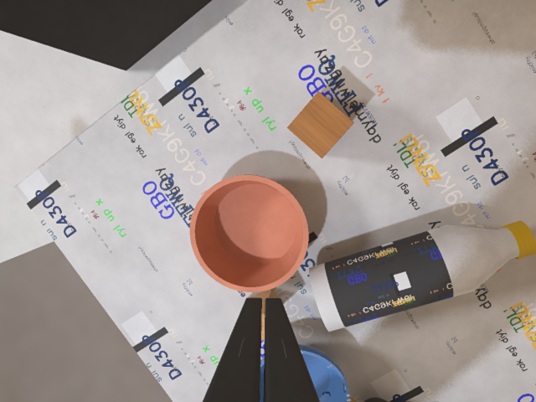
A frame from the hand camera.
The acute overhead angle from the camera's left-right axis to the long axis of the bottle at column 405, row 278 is 20 degrees.
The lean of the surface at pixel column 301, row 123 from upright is 90 degrees.
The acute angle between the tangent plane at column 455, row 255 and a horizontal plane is 26 degrees.
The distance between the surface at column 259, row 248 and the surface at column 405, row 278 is 6 inches.
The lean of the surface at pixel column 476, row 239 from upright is 39 degrees.
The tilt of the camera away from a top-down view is 12 degrees.
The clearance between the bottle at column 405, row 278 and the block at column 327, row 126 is 4 inches.
